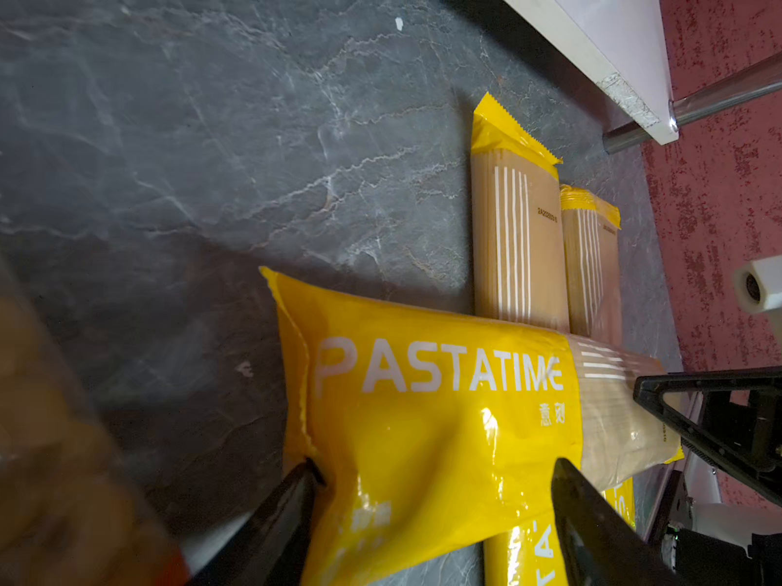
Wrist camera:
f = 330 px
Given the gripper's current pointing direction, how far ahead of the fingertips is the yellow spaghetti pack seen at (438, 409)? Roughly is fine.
17 mm
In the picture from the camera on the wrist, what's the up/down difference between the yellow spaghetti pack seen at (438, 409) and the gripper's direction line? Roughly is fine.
up by 8 mm
